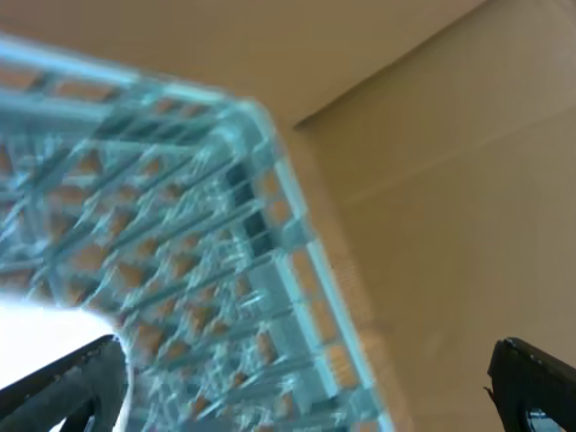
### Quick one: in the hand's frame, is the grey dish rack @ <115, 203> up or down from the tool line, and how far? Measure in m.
Down: 0.061 m.

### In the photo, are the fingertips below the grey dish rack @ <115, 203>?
Yes.

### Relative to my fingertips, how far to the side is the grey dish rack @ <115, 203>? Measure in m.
Left: 0.169 m.

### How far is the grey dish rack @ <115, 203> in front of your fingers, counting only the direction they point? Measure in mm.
Around 237 mm.

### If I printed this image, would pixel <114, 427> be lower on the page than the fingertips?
Yes.

